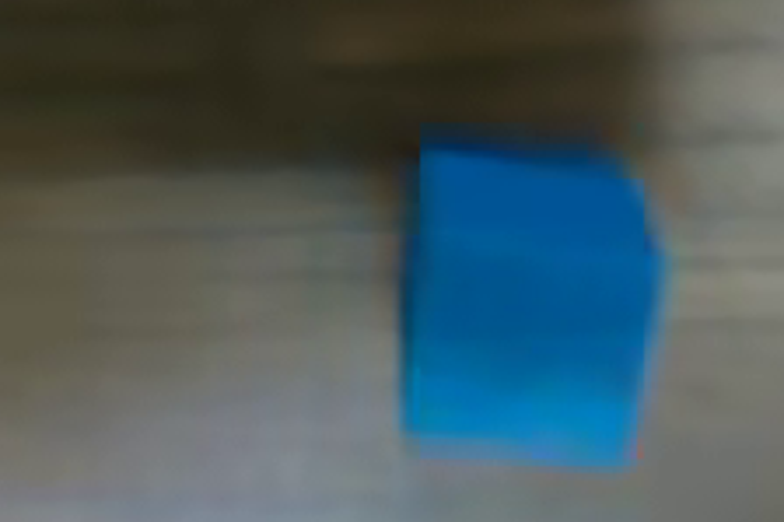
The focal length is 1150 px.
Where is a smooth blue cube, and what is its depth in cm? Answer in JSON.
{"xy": [526, 303], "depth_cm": 12.5}
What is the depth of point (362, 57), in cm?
14.2
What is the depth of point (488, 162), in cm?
14.4
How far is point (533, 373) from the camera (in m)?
0.127
